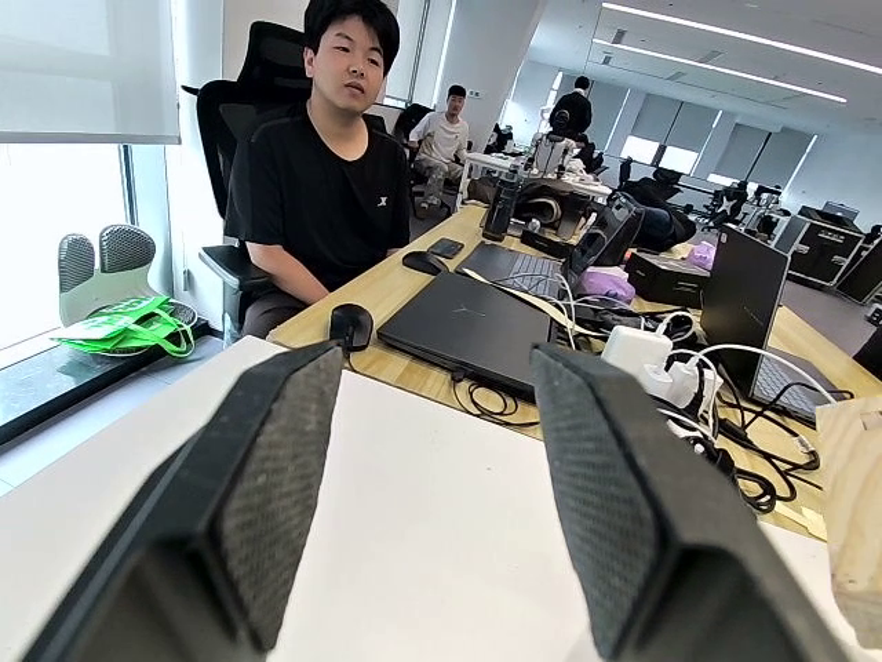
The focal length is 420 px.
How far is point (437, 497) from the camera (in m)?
0.377
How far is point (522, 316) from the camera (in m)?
0.756
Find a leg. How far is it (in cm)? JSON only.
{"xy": [273, 309], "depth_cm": 97.3}
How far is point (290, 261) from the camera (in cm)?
98.8
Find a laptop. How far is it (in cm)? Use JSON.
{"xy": [749, 320], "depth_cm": 74.3}
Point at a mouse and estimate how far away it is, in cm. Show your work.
Position in the image: (421, 261)
Endpoints: (404, 255), (448, 270)
Span in pixels = √((448 − 404)² + (270 − 255)²) = 46 px
Real span ≈ 11.1 cm
Depth = focal length × real span ÷ span in pixels = 420 × 11.1 ÷ 46 = 101.3 cm
